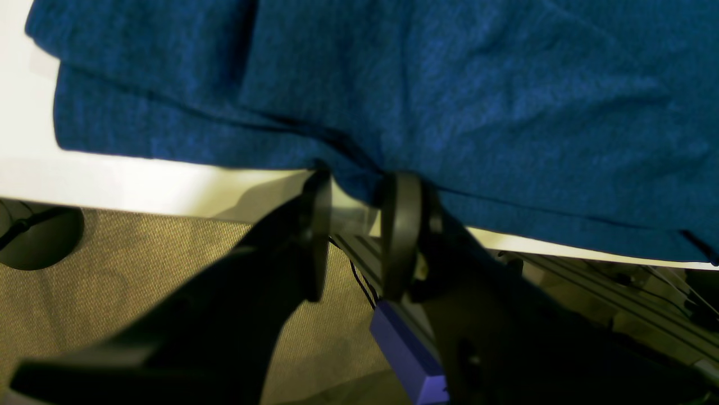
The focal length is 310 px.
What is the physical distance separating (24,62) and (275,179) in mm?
75

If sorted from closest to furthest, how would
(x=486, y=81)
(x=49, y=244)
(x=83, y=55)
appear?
(x=83, y=55), (x=486, y=81), (x=49, y=244)

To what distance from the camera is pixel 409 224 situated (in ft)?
0.290

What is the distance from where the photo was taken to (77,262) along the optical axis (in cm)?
67.9

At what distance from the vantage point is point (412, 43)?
0.116 meters

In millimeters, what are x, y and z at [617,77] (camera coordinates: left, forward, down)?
(-123, 147, -63)

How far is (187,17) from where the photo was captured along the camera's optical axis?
0.299ft

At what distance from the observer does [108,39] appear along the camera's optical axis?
0.286ft

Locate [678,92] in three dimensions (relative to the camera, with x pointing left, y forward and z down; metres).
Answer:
(-0.174, 0.166, -0.063)

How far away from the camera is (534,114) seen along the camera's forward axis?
13.8cm

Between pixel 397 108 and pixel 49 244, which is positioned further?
pixel 49 244

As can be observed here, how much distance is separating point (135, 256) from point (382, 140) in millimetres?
829

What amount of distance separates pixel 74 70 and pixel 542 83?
0.568 ft

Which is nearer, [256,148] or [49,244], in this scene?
[256,148]

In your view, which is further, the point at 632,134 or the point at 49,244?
the point at 49,244

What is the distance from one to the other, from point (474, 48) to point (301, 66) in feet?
0.230

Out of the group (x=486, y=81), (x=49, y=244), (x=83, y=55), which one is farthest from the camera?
(x=49, y=244)

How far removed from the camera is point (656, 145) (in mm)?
167

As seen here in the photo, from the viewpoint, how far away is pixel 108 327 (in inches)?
29.23

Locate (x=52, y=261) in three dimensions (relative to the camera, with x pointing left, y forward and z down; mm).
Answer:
(664, 636, 118)

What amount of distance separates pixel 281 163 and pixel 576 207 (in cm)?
15.4

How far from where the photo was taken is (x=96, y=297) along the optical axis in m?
0.714
